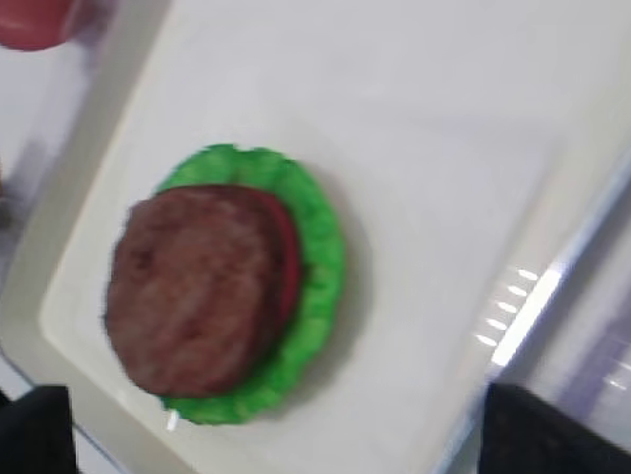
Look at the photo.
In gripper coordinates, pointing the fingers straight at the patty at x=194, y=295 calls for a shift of 0.033 m left and 0.027 m down.
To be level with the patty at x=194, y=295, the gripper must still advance 0.134 m.
